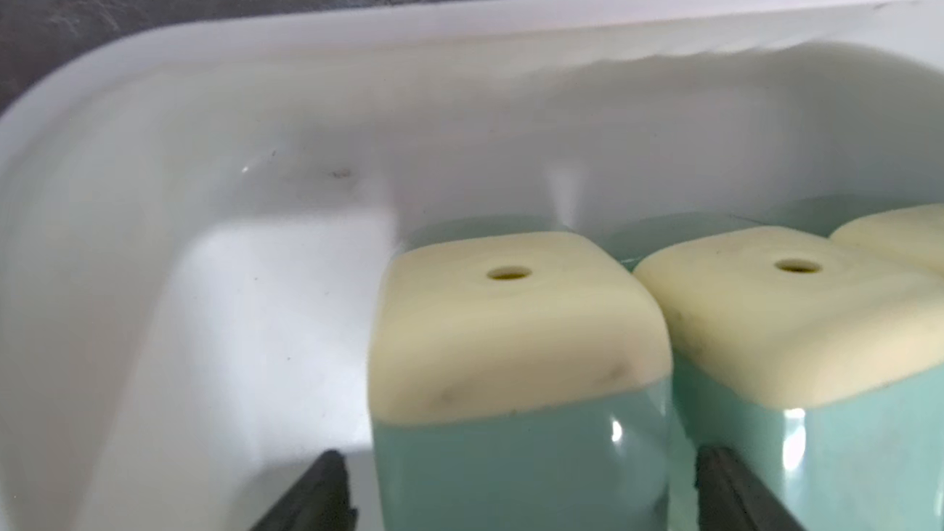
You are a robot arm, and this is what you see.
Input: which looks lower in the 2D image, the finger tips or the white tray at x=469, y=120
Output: The finger tips.
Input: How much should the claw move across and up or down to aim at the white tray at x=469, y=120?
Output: 14mm left, then 43mm up.
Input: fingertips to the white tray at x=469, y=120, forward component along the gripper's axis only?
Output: 81mm.
